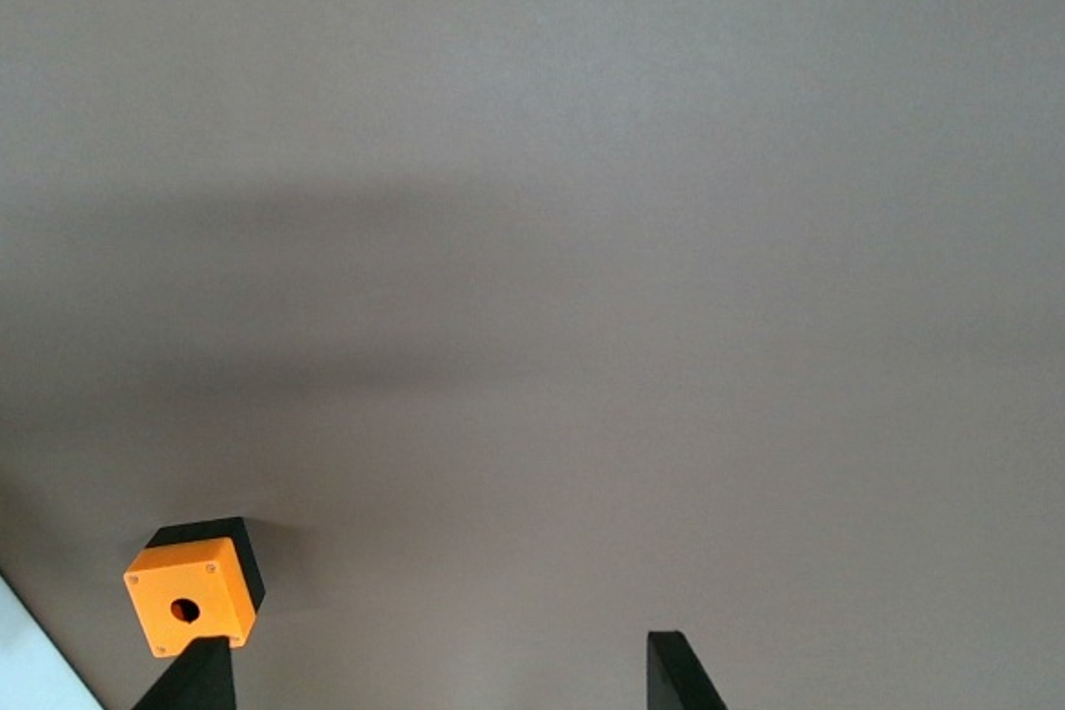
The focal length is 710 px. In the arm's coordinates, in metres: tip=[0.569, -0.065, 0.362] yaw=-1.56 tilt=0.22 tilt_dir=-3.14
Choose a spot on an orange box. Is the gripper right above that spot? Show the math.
Orange box: pixel (188, 592)
Where the gripper would land: (467, 304)
Error right in the image ≈ -0.209 m
Error up in the image ≈ -0.201 m
Image right, in the arm's axes = (cos(yaw), sin(yaw)) = (cos(-1.56), sin(-1.56)) = (0.011, -1.000)
Image up, in the arm's axes = (-sin(yaw), cos(yaw)) = (1.000, 0.011)
Move = error right · image right + error up · image up = -0.209 · (0.011, -1.000) + (-0.201) · (1.000, 0.011) = (-0.203, 0.207) m
Goal = tip + move = (0.569, -0.065) + (-0.203, 0.207) = (0.366, 0.142) m
Distance to move = √((-0.203)² + 0.207²) = 0.290 m
Lined up (within 0.02 m)? 0.290 ≥ 0.02, so no
